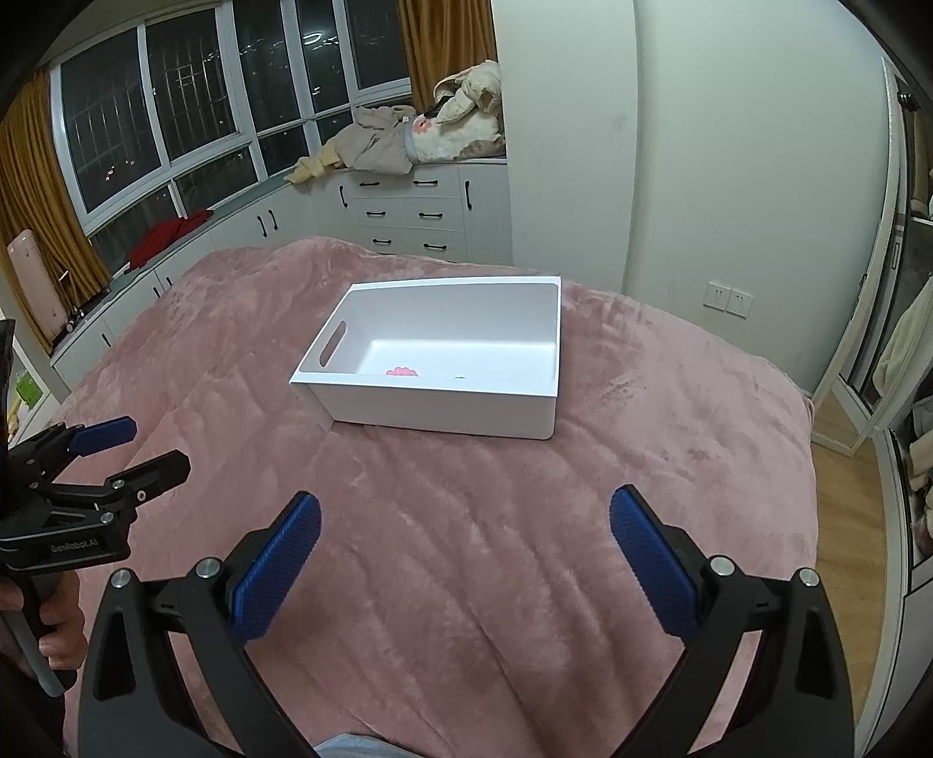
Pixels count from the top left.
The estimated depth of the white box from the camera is 496 mm.
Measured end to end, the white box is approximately 318 mm.
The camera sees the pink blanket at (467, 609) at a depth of 274 mm.
